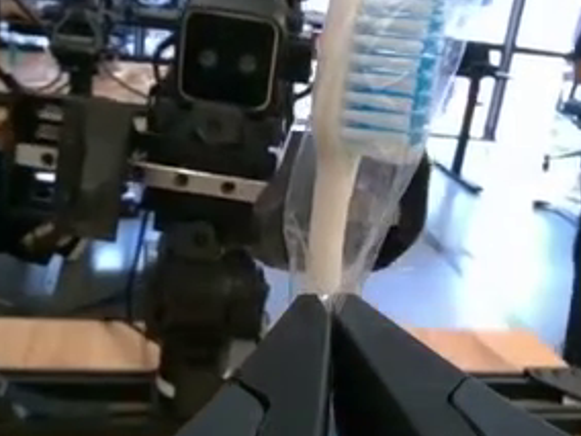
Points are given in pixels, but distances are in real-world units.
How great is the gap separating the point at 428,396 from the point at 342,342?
21 mm

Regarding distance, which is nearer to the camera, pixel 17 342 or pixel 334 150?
pixel 334 150

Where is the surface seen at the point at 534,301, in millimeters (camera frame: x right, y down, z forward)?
(1026, 352, 2817)

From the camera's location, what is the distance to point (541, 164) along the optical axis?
4.699 m

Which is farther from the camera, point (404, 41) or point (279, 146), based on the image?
point (279, 146)

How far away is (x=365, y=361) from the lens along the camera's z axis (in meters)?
0.083

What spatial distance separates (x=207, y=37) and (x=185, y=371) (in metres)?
0.279

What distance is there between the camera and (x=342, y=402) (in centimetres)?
9.3

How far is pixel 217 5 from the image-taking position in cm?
28.6

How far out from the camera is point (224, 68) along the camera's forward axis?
28.8cm

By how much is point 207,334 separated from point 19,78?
1.287 m

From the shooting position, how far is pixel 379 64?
0.107m

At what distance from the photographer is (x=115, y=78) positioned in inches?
62.09

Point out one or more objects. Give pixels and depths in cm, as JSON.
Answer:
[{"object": "wrapped toothbrush", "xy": [367, 78], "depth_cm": 10.8}]

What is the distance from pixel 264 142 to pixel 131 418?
0.936 ft

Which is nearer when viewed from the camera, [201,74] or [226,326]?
[201,74]

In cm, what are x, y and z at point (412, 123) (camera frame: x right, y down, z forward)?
(1.9, -1.5, 10.7)

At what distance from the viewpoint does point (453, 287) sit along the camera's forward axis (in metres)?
2.840
